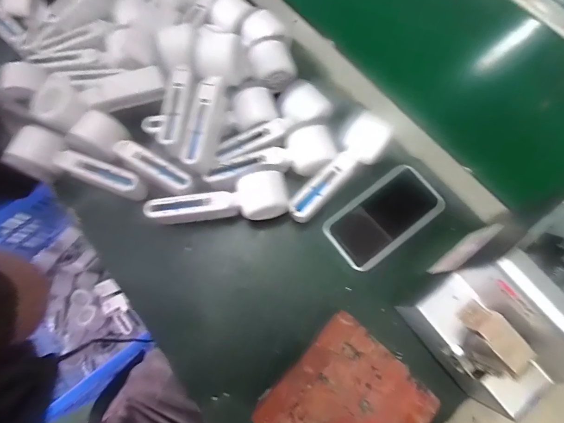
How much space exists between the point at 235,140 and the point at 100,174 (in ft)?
0.552

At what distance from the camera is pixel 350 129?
39.4 cm

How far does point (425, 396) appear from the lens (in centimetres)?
32.4

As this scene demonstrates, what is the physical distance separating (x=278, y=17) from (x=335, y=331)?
43.8 cm

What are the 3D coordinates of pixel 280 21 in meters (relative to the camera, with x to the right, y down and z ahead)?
(-0.001, -0.277, 0.466)

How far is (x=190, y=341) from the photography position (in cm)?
42.6

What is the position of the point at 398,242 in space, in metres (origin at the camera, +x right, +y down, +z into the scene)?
(0.147, 0.039, 0.402)

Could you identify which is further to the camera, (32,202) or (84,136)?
(32,202)

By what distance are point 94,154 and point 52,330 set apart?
0.724 metres

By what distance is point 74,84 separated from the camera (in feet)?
1.378

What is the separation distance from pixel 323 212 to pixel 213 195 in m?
0.141

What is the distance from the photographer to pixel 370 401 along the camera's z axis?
1.066 feet

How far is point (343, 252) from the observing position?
0.403 m

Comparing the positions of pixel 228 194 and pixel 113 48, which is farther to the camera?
pixel 113 48

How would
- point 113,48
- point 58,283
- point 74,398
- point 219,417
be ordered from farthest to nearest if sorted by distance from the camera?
point 58,283, point 74,398, point 113,48, point 219,417

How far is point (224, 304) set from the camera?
43.9 cm

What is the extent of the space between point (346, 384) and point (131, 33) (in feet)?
1.652

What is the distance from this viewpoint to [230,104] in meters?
0.406

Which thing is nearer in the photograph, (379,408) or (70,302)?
(379,408)

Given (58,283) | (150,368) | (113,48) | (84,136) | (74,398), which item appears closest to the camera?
(84,136)

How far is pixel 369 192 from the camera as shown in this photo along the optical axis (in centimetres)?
42.7

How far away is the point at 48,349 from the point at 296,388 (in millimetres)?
878

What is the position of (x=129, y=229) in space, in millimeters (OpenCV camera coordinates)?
(-200, 24, 425)
